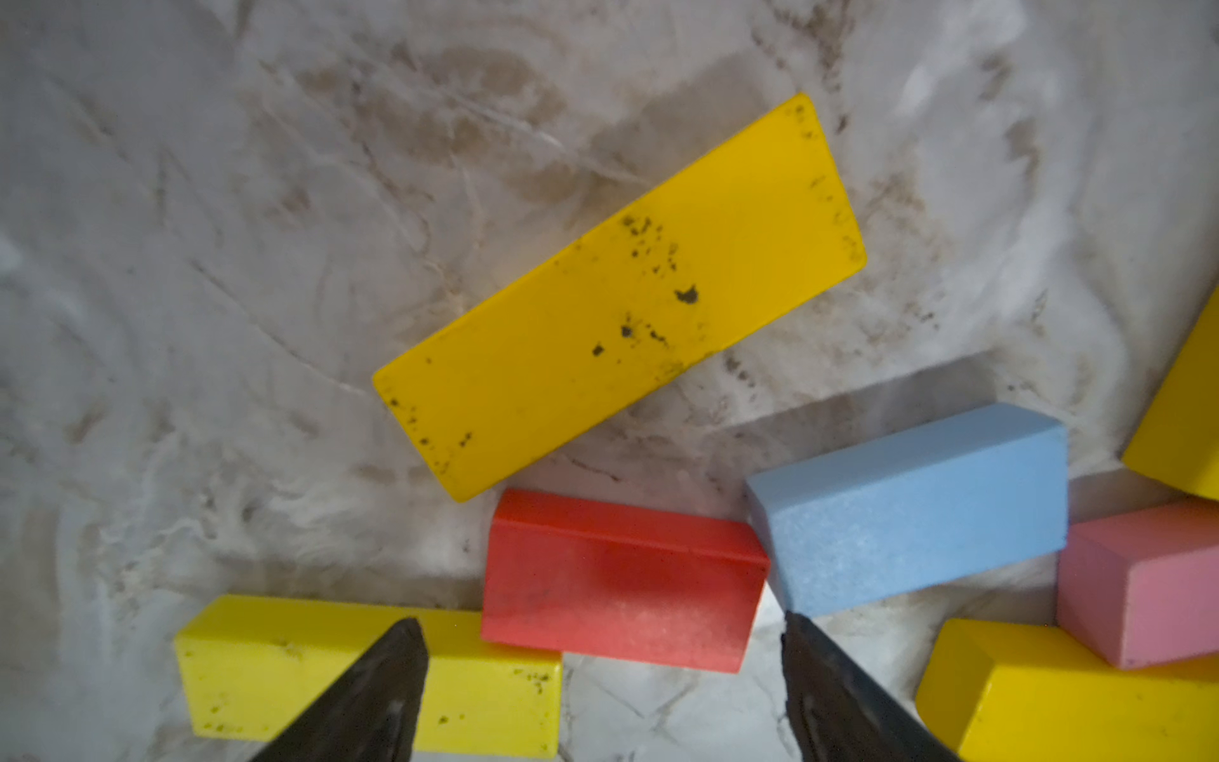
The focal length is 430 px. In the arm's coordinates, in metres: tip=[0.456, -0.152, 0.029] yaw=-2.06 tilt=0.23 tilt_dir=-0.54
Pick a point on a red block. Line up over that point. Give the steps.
Red block: pixel (620, 581)
Going straight down, the gripper lands at: (602, 629)
Gap right in the image: about 0.004 m
Gap up in the image: about 0.011 m
Image right, in the arm's axes = (cos(yaw), sin(yaw)) = (cos(-2.06), sin(-2.06)) = (-0.470, -0.883)
Image up, in the arm's axes = (-sin(yaw), cos(yaw)) = (0.883, -0.470)
Move = gap right * image right + gap up * image up = 0.004 * (-0.470, -0.883) + 0.011 * (0.883, -0.470) = (0.008, -0.009) m
New position = tip + move = (0.456, -0.152) + (0.008, -0.009) = (0.464, -0.161) m
Length of the move = sqrt(0.008^2 + (-0.009)^2) = 0.012 m
Lined up before the move (within 0.02 m)? 0.012 < 0.02, so yes
